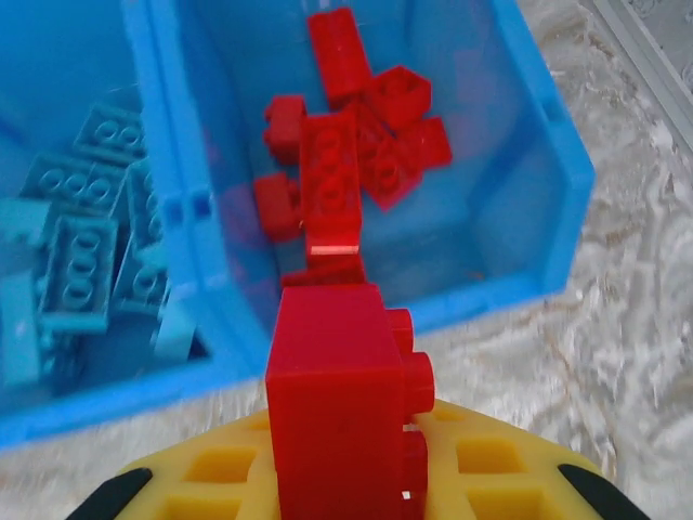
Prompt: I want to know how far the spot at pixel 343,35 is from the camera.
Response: approx. 0.282 metres

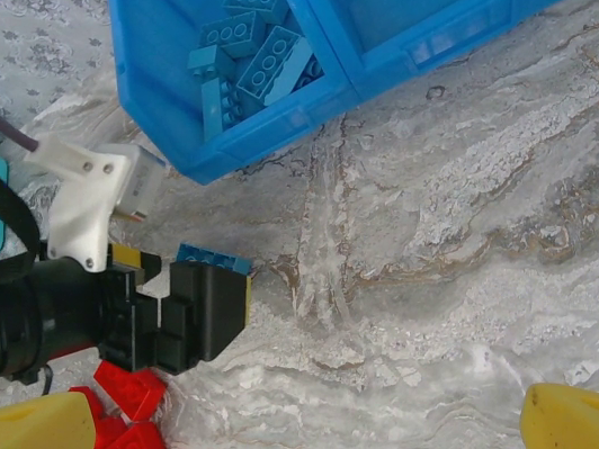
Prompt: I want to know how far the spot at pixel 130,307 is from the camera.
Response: approx. 0.243 metres

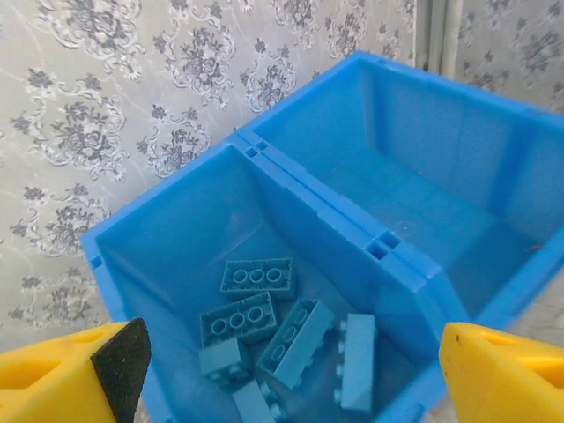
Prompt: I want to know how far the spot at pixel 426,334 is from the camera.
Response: approx. 0.197 metres

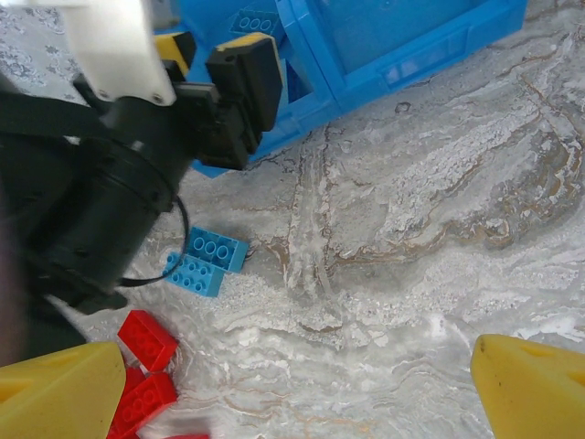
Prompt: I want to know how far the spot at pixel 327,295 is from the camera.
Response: approx. 0.319 metres

